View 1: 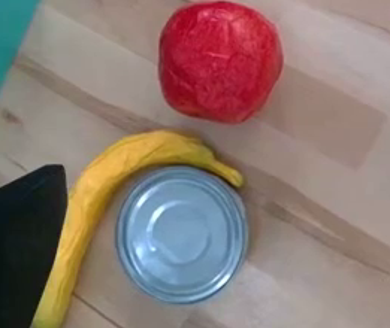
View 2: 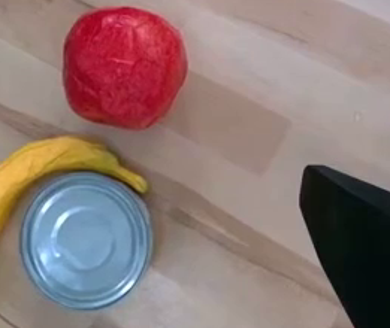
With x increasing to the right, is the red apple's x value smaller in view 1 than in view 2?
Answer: no
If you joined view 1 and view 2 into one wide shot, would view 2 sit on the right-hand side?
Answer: yes
